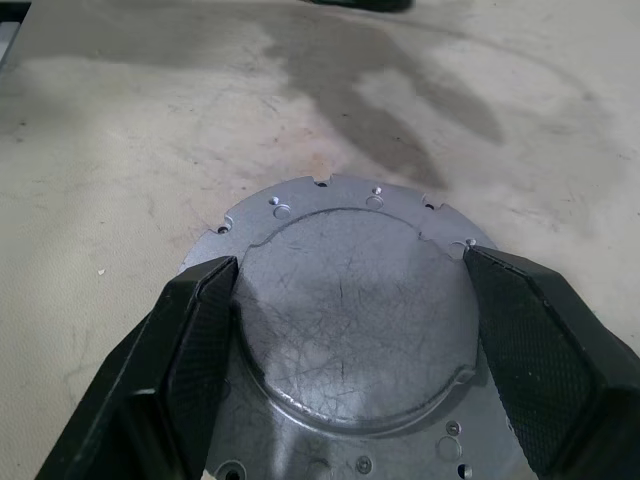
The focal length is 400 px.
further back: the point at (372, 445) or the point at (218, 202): point at (218, 202)
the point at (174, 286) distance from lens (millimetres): 79
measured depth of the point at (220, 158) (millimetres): 146
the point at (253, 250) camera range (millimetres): 103
